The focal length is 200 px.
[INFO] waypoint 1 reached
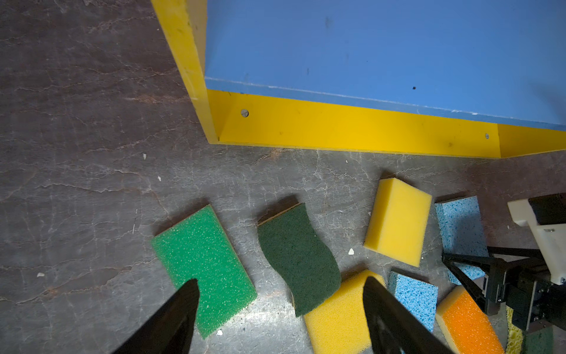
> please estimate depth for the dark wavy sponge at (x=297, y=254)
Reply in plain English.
Estimated at 23.7 cm.
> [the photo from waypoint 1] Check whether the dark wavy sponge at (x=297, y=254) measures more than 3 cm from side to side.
Yes
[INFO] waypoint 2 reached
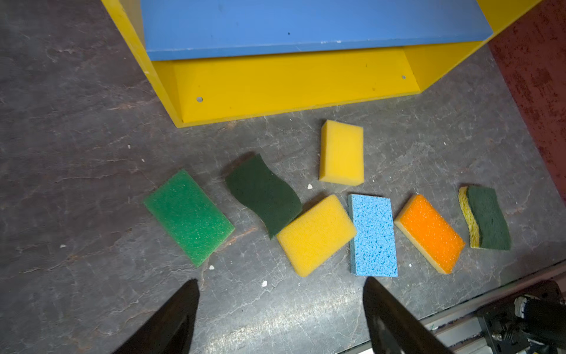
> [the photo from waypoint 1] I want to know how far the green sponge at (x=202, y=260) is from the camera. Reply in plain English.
The depth is 21.7 cm.
